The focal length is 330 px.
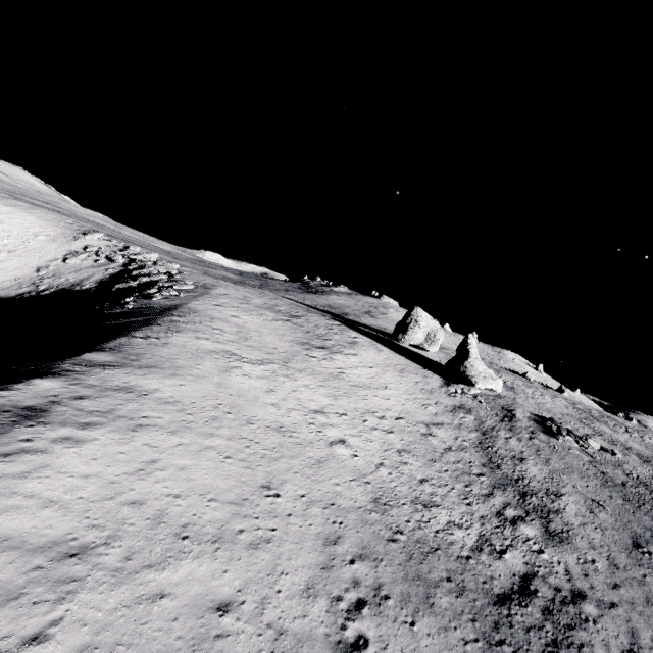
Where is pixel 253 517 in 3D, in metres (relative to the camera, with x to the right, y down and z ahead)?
(-2.83, 7.43, 12.68)

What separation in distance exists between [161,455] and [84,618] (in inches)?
242

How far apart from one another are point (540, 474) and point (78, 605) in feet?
97.1

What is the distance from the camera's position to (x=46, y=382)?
1446 centimetres

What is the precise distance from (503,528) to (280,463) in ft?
45.0

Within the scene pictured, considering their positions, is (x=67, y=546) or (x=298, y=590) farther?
(x=298, y=590)

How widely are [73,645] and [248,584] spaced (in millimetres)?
4488

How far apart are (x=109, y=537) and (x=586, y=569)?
75.3 feet

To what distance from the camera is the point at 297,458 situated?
1773cm

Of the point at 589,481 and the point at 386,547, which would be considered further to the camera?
the point at 589,481

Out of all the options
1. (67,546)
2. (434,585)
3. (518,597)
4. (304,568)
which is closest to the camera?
(67,546)

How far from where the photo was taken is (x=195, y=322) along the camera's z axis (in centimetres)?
2850

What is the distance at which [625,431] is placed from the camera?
4278 cm

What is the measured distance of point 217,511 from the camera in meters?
12.1

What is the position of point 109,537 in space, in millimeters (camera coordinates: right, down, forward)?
(-6272, 6095, 9445)

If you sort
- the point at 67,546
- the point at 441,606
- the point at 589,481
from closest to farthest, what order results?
the point at 67,546, the point at 441,606, the point at 589,481

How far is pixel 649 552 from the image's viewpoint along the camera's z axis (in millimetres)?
20172

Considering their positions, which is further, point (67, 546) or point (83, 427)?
point (83, 427)

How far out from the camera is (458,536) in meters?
17.2

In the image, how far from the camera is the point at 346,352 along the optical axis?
124 feet

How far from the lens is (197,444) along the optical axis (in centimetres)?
1505

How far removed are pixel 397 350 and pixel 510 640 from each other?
3540 centimetres

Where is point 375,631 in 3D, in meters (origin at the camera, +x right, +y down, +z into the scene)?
(1.60, 9.85, 10.56)
